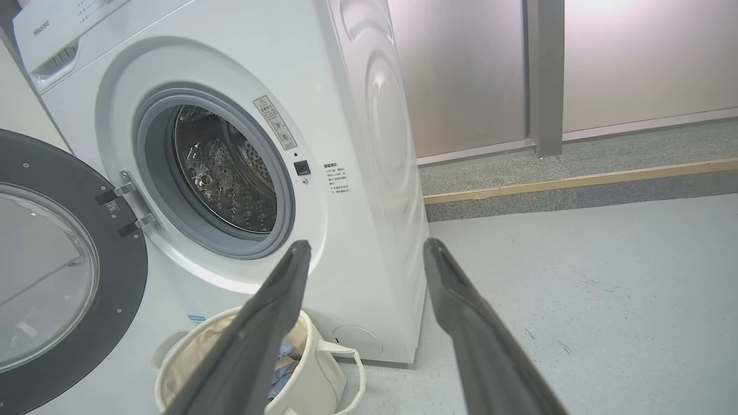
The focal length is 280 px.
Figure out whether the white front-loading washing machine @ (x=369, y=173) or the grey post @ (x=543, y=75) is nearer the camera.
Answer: white front-loading washing machine
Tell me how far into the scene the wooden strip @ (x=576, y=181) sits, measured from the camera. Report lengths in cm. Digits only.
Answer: 93.7
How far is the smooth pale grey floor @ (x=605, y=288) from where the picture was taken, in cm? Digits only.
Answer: 66.0
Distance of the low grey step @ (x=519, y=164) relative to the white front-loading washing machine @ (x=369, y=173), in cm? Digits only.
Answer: 93.1
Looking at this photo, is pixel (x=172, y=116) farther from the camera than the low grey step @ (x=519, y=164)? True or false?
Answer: false
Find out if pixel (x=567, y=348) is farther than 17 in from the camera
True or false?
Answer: true
